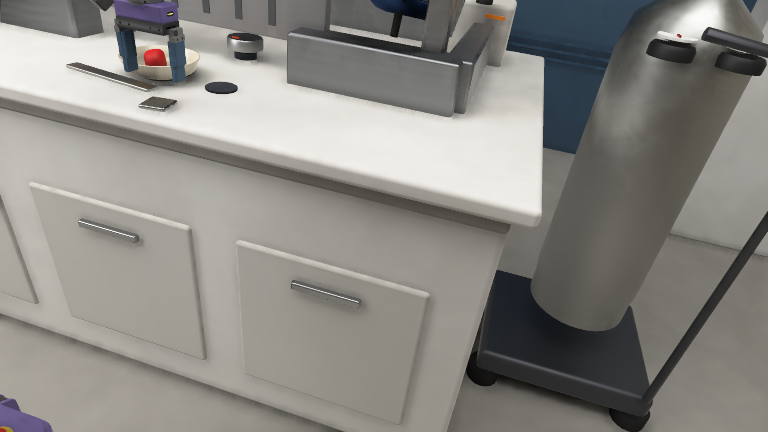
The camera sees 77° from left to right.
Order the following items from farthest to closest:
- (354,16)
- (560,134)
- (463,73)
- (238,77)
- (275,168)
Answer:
(560,134) → (354,16) → (238,77) → (463,73) → (275,168)

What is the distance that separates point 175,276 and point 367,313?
19.11 inches

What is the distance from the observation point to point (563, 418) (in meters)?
1.425

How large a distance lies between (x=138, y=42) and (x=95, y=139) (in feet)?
1.384

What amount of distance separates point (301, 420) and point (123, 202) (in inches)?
28.79

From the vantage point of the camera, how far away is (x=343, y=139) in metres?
0.929

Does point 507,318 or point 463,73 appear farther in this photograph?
point 507,318

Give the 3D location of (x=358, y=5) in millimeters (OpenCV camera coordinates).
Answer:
(-91, -748, 1713)

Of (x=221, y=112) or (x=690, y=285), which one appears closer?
(x=221, y=112)

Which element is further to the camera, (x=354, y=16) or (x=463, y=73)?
(x=354, y=16)

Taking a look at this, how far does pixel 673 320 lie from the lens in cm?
185.6

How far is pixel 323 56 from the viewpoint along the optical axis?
1.108 meters

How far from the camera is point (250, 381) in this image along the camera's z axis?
4.273 feet

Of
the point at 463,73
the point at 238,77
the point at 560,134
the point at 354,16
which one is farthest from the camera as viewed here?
the point at 560,134

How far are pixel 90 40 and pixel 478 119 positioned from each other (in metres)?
1.036

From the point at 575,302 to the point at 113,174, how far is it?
1.217m

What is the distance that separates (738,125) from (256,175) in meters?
2.132

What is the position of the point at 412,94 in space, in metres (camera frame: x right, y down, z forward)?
(0.065, -0.276, 1.093)

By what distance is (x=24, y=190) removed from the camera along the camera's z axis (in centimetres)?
117.4

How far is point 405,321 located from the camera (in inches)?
40.23

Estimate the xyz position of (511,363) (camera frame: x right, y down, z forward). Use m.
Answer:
(0.377, 0.436, 1.425)

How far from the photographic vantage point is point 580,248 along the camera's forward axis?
1.282m

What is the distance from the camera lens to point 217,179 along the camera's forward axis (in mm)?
986
